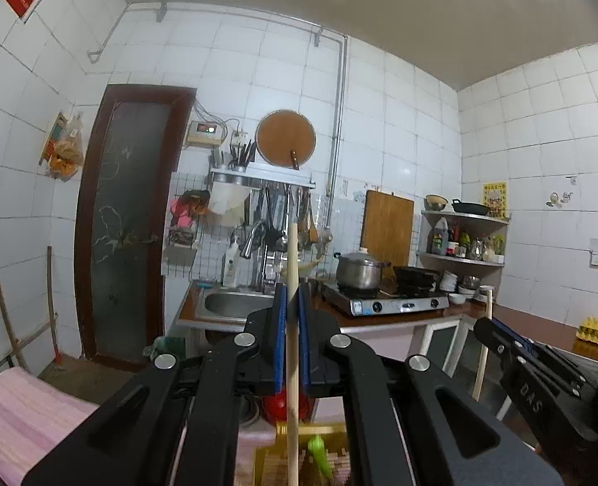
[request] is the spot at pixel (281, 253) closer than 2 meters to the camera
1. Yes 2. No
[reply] 1
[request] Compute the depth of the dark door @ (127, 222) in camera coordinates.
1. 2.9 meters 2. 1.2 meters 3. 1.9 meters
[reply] 2
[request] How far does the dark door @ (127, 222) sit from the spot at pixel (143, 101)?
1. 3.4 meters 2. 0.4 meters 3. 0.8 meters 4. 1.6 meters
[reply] 3
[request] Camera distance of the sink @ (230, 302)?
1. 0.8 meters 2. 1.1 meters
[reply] 2
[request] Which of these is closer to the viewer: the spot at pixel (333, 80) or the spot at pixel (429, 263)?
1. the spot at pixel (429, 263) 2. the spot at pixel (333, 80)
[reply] 2
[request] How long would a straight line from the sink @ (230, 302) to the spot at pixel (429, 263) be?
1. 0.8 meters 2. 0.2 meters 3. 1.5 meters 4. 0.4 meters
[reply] 3
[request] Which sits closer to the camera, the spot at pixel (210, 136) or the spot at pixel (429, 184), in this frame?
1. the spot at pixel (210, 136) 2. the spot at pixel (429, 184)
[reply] 1
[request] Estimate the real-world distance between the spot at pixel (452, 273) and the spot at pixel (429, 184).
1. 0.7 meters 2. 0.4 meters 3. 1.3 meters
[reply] 1
